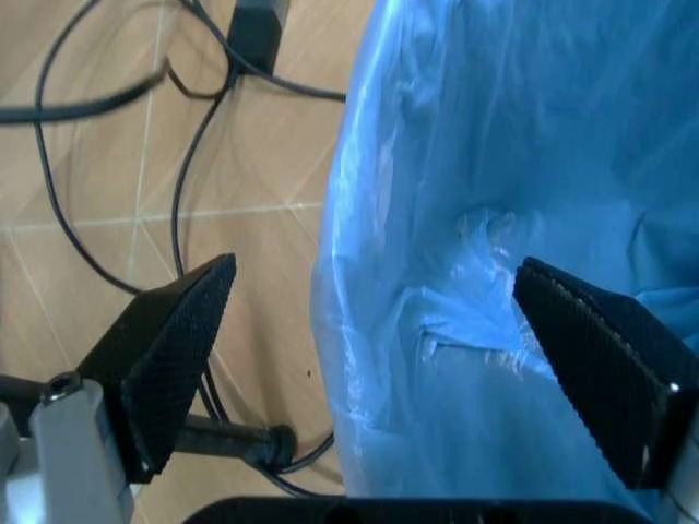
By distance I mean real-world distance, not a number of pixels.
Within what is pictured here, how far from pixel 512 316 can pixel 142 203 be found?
0.424m

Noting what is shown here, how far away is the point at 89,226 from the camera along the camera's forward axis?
44.2cm

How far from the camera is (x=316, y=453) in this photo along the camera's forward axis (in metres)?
0.334

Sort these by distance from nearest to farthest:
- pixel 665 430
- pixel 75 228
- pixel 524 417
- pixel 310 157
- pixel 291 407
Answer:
pixel 665 430 → pixel 524 417 → pixel 291 407 → pixel 310 157 → pixel 75 228

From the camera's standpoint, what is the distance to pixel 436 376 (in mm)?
298

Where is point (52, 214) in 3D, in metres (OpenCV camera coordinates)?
(-0.386, -0.045, 0.453)

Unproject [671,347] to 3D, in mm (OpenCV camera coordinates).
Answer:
(69, 14, 77)

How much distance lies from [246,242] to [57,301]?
261 millimetres

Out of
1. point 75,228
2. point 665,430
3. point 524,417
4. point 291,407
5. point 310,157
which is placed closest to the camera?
point 665,430

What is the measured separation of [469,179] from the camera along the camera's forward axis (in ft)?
0.864

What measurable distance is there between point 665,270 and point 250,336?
0.352 meters

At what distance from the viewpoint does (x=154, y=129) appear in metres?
0.448

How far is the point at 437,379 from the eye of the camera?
29.9cm

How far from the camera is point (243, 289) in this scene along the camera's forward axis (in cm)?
38.4

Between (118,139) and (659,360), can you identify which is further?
(118,139)

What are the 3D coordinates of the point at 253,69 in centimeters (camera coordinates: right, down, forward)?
(-11.2, -16.7, 41.0)

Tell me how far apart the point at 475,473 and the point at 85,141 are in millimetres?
550

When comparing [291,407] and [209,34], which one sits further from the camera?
[209,34]

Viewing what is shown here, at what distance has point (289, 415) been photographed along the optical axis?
1.153 feet

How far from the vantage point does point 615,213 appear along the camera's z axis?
0.258m

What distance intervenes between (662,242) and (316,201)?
0.958 feet

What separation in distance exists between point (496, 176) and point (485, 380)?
5.15 inches

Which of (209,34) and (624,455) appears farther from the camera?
(209,34)
